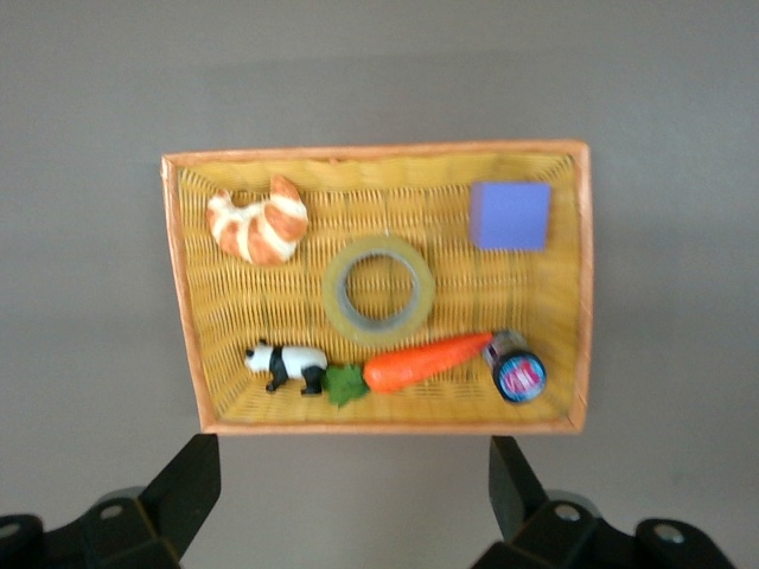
Work out the camera-relative left/right, up/down and forward/back move that takes the brown basket seen at (407, 192) to the spot where the croissant seen at (262, 231) is.
Left 14.1 cm, down 4.5 cm and back 3.5 cm.
To reach the croissant, does the carrot need to go left or right, judging by the image?
Left.
Taking the brown basket seen at (407, 192) as the starting point, is the tape up or down in the frame?
Down.
what's the camera-frame offset from the tape seen at (364, 331) to the carrot seen at (394, 370) (left/right, up/down, forward/back)?
Right 3.0 cm, down 4.3 cm and forward 1.9 cm.
